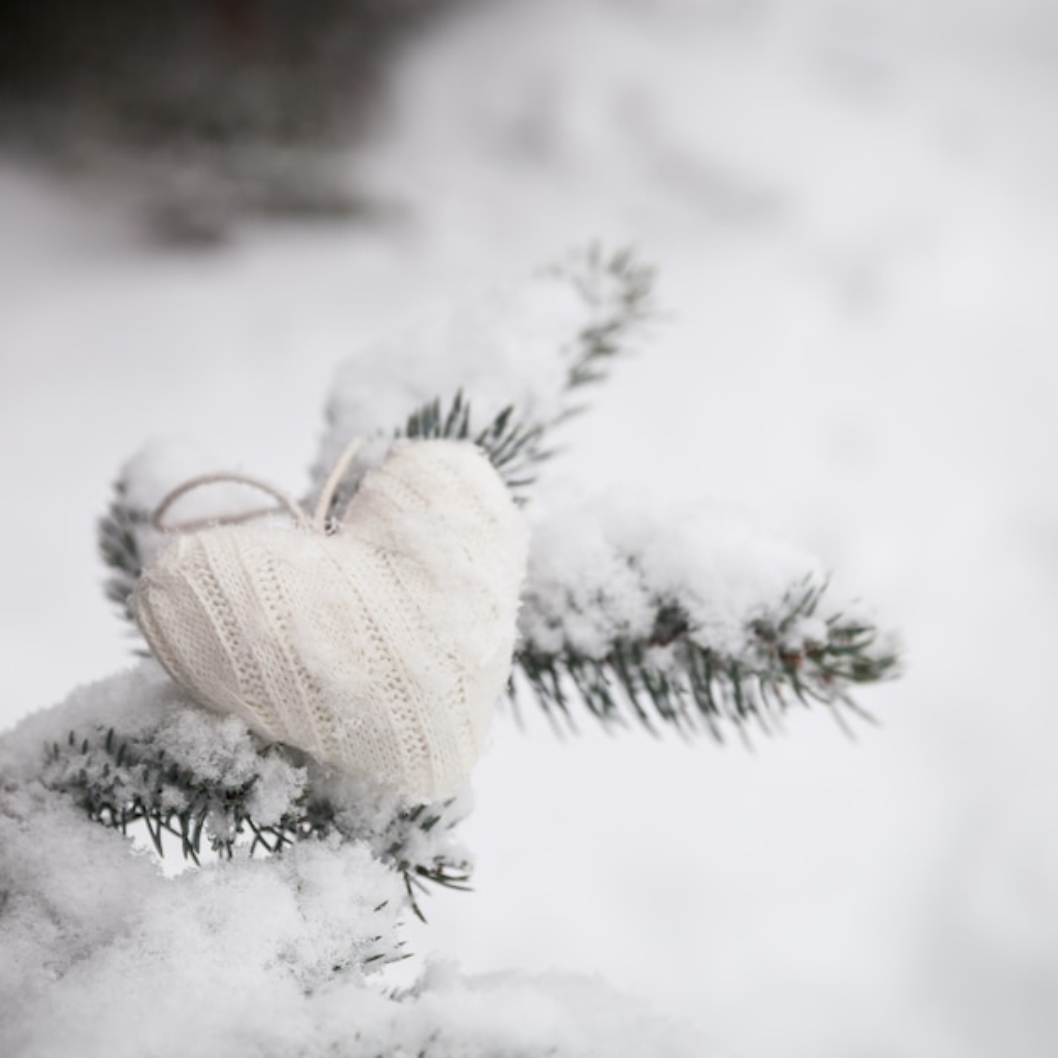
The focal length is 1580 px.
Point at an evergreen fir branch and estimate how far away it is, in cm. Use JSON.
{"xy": [227, 807], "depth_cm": 38.2}
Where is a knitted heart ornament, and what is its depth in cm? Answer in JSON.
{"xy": [355, 617], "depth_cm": 38.4}
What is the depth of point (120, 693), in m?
0.40
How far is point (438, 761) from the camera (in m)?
0.38
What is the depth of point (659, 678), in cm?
42.1
